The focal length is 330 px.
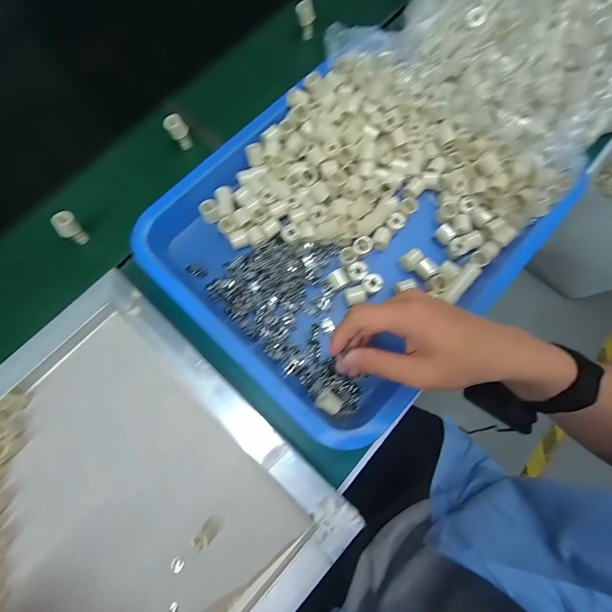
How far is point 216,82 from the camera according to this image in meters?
0.55

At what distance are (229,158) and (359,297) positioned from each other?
0.750 ft

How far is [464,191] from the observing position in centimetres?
38.1

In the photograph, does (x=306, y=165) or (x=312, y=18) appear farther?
(x=312, y=18)

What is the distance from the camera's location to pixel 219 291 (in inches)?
14.57

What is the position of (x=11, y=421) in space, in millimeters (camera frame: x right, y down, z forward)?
(-293, 115, 325)

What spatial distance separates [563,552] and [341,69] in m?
0.54

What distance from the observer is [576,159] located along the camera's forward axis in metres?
0.35

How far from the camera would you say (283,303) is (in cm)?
36.4

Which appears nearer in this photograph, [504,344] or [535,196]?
[504,344]

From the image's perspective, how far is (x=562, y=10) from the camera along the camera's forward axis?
1.254 feet

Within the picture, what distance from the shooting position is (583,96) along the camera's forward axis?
362mm

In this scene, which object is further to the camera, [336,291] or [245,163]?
[245,163]

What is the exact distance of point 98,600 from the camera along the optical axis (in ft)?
1.02

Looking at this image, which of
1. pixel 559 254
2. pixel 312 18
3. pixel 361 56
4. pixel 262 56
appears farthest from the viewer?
pixel 559 254

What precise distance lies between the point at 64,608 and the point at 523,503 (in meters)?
0.46

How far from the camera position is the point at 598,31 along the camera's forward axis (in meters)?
0.36

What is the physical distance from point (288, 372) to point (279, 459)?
84mm

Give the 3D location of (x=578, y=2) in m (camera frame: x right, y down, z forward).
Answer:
(0.303, -0.338, 0.371)

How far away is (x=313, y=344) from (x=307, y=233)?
0.412ft

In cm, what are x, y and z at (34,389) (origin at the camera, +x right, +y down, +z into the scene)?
(-28.1, 8.6, 33.9)

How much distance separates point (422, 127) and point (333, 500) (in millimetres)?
436

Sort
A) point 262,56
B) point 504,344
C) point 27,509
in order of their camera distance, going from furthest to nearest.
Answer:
point 262,56, point 27,509, point 504,344
